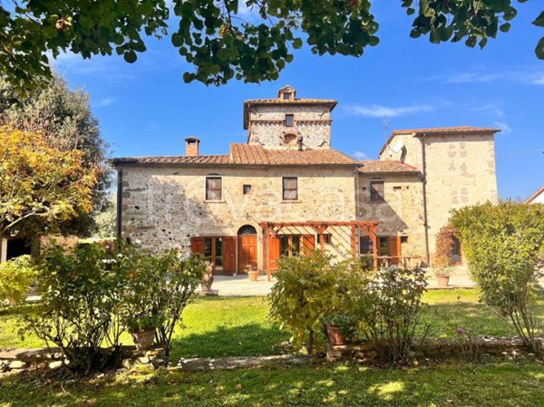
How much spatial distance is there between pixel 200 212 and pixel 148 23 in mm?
15586

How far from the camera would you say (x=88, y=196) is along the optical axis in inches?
456

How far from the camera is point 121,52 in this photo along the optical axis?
9.67 ft

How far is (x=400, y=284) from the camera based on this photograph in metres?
4.33

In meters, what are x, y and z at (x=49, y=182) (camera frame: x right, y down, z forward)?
(-6.65, -0.62, 10.30)

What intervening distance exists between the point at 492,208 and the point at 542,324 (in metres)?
4.47

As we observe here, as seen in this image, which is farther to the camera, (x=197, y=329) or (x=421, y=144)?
(x=421, y=144)

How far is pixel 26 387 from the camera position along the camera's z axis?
3809mm

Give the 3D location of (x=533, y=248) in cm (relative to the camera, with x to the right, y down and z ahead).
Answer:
(657, 114, 866)

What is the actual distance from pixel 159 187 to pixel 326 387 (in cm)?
1605

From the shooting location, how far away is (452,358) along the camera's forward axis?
14.6 ft

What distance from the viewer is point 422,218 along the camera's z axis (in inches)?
794

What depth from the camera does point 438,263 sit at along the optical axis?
1425cm

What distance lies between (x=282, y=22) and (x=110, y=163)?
16482 mm

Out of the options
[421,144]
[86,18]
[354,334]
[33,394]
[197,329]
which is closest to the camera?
[86,18]

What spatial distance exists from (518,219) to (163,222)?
1508 centimetres

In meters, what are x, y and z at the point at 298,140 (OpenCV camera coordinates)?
(1.73, -4.04, 22.27)

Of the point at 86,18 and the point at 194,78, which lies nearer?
the point at 86,18

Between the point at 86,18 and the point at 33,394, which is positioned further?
the point at 33,394

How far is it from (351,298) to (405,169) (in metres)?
17.8

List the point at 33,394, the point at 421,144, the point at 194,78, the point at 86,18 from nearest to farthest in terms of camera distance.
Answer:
the point at 86,18, the point at 194,78, the point at 33,394, the point at 421,144

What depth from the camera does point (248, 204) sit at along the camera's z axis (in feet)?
61.2

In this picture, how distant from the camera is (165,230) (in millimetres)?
17984
